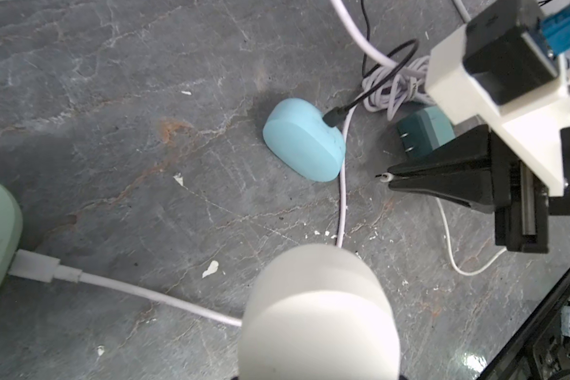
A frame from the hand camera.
(1) Along its longest axis, how long is the teal charger at <307, 144>? Reply in plain English.
Solution: About 2 inches.
(2) Is the teal charger at <307, 144> small enough across to fit a 0.67 inches opening?
Solution: nope
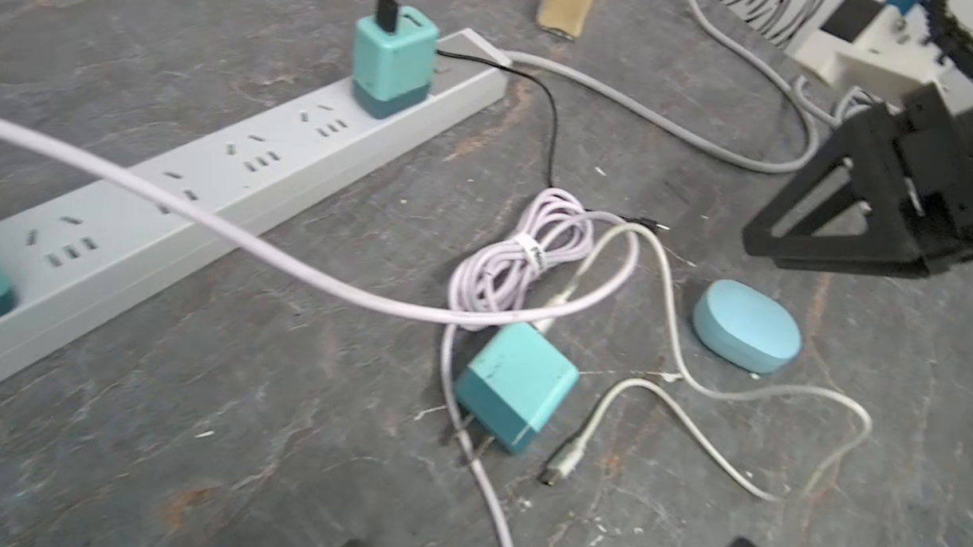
(3) Is the unplugged teal adapter at <518, 379> small enough across to fit a 1 inch opening?
Solution: nope
